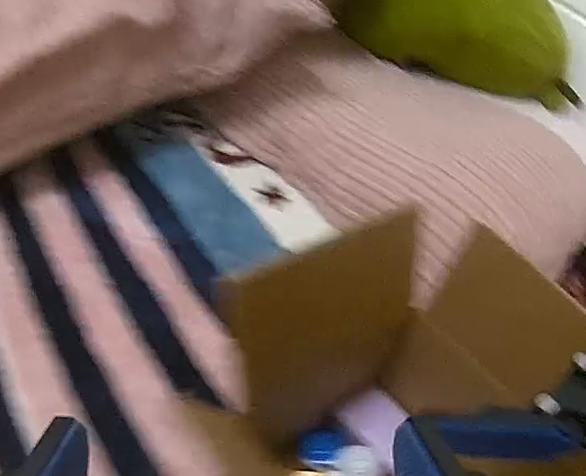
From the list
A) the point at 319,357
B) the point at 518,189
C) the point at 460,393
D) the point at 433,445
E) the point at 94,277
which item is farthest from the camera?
the point at 518,189

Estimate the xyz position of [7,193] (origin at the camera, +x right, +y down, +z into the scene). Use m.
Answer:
(-0.284, -0.051, 0.443)

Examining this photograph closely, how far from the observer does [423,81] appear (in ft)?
2.085

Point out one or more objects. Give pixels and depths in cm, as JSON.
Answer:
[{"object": "green plush toy", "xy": [464, 15], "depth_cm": 56.2}]

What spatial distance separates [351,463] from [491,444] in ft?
0.481

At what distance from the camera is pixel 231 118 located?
565 millimetres

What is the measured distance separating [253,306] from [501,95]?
553mm

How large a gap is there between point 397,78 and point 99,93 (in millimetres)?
372

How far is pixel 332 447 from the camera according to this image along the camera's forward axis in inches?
12.03

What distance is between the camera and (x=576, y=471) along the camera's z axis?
219 mm

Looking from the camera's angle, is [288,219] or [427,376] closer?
[427,376]

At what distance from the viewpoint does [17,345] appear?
327 mm

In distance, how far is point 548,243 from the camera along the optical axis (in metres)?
0.442

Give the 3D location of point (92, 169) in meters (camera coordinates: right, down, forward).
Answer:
(-0.209, -0.076, 0.495)

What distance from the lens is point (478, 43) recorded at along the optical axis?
572 mm

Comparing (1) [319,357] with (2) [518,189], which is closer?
(1) [319,357]

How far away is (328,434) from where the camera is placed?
1.034 feet

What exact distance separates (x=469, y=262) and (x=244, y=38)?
33.7cm
